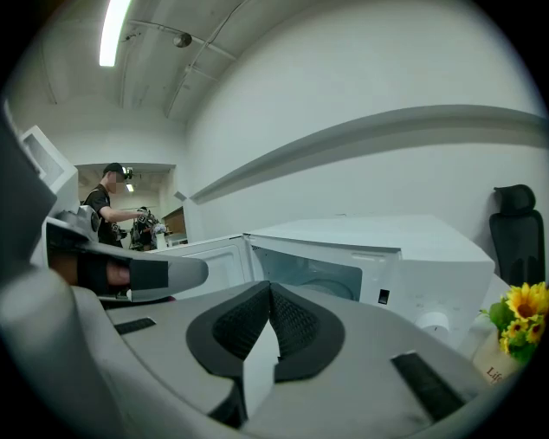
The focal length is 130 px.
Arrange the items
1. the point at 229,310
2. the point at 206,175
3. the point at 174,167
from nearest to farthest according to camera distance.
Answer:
the point at 229,310 → the point at 206,175 → the point at 174,167

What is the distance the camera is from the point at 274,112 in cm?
77.5

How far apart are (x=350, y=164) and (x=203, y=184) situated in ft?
5.650

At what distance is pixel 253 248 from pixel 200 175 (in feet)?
5.846

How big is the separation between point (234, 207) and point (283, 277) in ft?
3.860

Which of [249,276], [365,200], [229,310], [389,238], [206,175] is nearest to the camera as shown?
[229,310]

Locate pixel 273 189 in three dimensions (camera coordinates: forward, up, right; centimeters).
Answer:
(107.4, 25.4, -1.1)

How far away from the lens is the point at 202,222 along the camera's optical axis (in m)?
2.169

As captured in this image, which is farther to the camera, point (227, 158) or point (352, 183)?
point (227, 158)

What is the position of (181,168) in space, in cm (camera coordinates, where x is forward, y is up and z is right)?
(202.4, 94.4, -172.0)

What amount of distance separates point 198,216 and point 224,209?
99.5 centimetres

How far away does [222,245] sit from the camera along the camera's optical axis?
317 millimetres

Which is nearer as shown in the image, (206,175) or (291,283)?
(291,283)

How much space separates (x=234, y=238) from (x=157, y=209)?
5.490 meters

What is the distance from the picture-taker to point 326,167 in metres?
0.774

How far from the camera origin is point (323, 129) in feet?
2.009

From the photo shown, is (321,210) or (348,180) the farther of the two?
(321,210)

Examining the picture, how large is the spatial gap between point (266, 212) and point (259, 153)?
0.499 meters

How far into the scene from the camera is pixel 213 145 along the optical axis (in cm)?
134.5

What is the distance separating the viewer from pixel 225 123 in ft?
3.784

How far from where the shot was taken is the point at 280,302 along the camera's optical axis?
8.7 centimetres

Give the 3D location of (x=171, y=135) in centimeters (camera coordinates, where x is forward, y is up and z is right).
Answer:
(181.4, 158.0, -194.7)

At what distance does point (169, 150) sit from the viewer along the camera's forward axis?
1.828 meters
